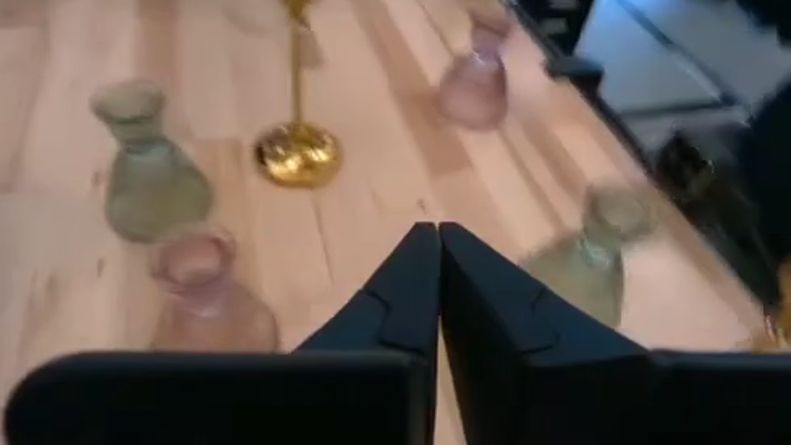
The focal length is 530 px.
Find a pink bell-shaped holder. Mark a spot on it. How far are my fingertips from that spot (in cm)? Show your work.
Where the fingertips would meet: pixel (440, 251), depth ≈ 11.0 cm
Pink bell-shaped holder: pixel (473, 88), depth ≈ 45.6 cm
Ahead = object depth - fingertip depth = 45.6 - 11.0 = 34.6 cm
Right of the fingertips ≈ 6.1 cm
Down from the fingertips ≈ -8.1 cm
Straight-line distance = √(ahead² + right² + down²) = √(34.6² + 6.1² + (-8.1)²) = 36.1 cm
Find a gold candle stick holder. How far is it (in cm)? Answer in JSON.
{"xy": [296, 148], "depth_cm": 40.5}
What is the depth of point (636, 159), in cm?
45.3
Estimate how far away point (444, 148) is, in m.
0.440
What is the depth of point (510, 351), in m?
0.061
